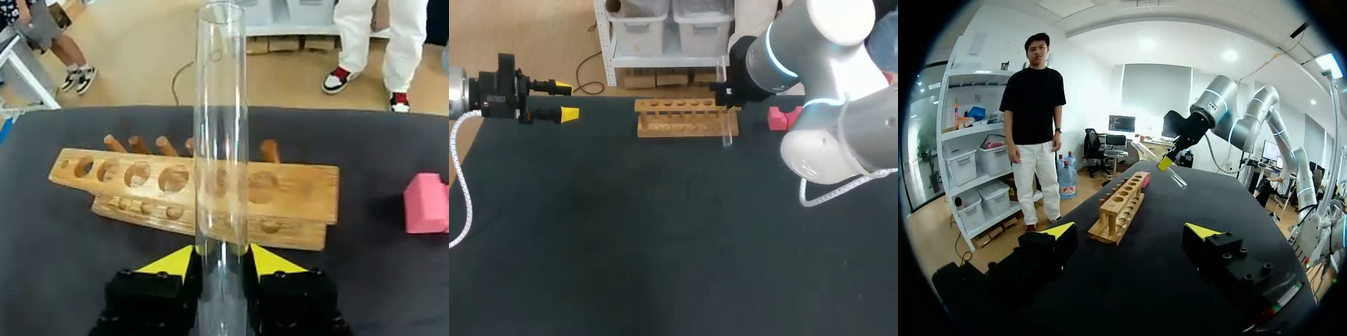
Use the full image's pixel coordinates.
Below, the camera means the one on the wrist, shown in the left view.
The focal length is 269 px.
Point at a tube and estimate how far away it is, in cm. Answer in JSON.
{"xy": [220, 110], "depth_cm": 10.3}
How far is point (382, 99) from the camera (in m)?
1.164
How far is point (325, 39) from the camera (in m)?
1.392
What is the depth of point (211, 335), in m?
0.086
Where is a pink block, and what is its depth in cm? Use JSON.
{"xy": [443, 204], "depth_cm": 16.6}
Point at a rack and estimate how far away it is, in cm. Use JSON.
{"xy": [121, 178], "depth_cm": 18.8}
